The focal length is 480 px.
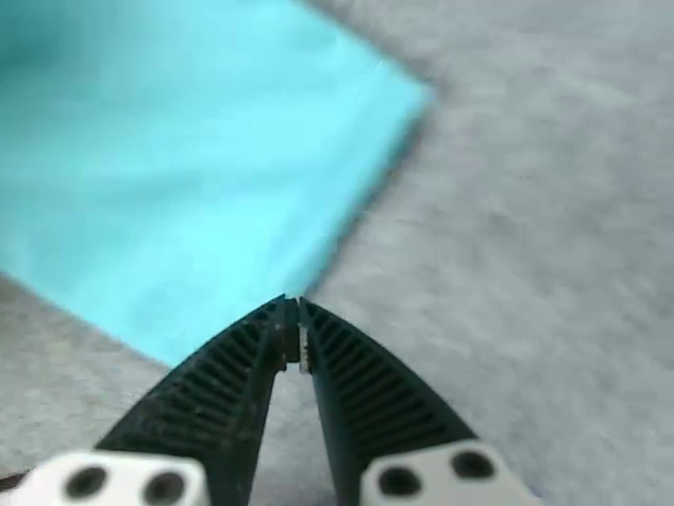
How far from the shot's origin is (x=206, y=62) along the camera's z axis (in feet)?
0.591

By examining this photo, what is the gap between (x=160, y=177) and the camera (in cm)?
19.7

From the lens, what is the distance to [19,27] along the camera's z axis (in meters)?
0.176

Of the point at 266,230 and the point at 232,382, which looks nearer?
the point at 232,382

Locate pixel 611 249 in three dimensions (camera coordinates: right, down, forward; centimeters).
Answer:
(12.3, 0.1, 21.0)

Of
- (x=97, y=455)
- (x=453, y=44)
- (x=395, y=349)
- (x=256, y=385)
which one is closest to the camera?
(x=97, y=455)

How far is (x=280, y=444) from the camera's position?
25.0 cm

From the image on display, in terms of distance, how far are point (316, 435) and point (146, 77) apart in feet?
0.609

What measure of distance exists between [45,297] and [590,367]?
0.844ft

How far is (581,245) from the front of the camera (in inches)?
8.23

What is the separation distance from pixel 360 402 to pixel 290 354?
0.033m

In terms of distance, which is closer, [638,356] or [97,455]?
[97,455]

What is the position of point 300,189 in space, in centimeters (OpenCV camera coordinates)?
(-1.2, -2.4, 19.8)

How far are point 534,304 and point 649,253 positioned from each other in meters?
0.053

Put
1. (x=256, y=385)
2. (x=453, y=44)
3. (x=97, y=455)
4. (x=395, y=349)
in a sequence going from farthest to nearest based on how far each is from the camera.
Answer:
(x=395, y=349) > (x=453, y=44) > (x=256, y=385) > (x=97, y=455)

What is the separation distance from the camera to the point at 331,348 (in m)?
0.112

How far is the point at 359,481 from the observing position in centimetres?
7.8

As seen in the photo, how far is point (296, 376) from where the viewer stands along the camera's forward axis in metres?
0.233

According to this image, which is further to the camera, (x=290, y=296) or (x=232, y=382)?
(x=290, y=296)

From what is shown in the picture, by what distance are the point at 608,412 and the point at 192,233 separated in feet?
0.729

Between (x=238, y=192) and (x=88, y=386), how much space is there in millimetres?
126

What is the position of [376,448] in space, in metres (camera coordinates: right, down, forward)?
(0.008, 0.035, 0.083)

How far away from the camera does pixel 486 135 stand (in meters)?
0.191
